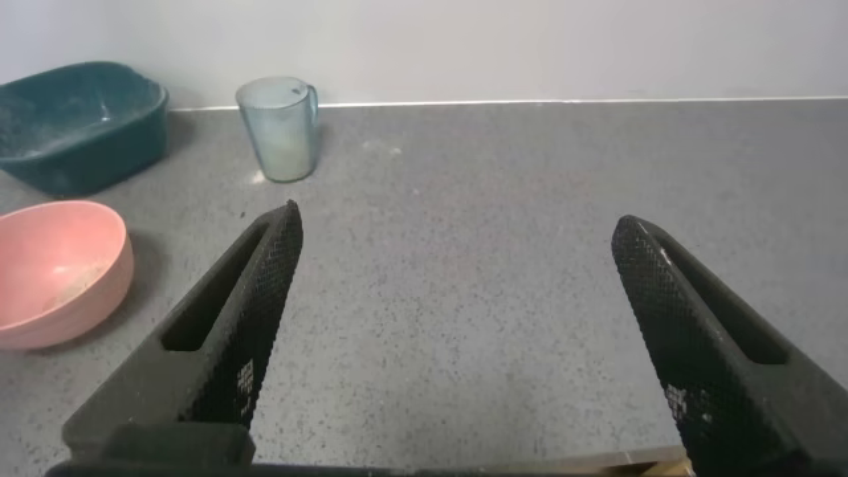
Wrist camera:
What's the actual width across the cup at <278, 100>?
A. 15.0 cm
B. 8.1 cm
B.
